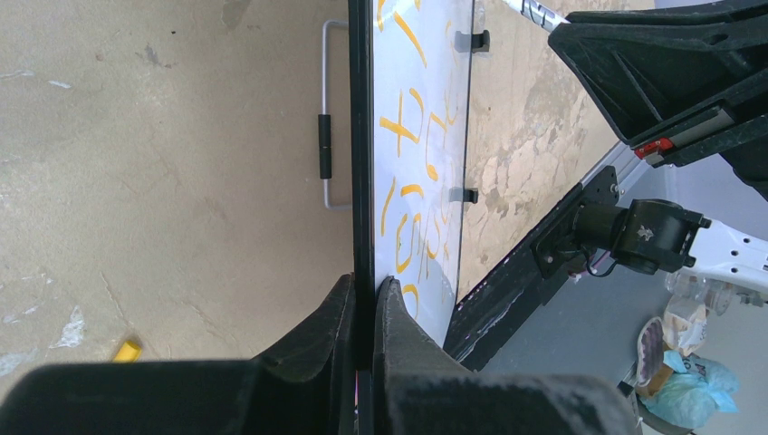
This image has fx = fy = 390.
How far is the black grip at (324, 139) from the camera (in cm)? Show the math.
True span ~ 5.4 cm
Edges: (323, 114), (326, 178)
Apparent span = sqrt((326 - 323)**2 + (178 - 114)**2) = 64 px
Distance from the camera = focal length * true span / apparent span = 390 * 5.4 / 64 = 32.9 cm
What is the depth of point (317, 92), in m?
0.316
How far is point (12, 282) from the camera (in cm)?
23.7
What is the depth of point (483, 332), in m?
0.508
